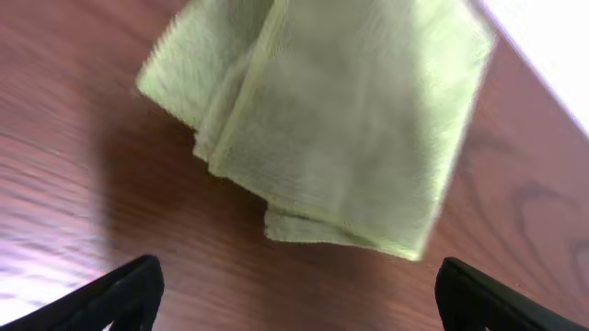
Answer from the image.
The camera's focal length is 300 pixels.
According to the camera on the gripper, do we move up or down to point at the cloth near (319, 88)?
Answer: Up
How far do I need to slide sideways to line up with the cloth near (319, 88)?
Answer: Right: 0.010 m
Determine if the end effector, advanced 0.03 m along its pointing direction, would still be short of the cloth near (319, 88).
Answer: Yes
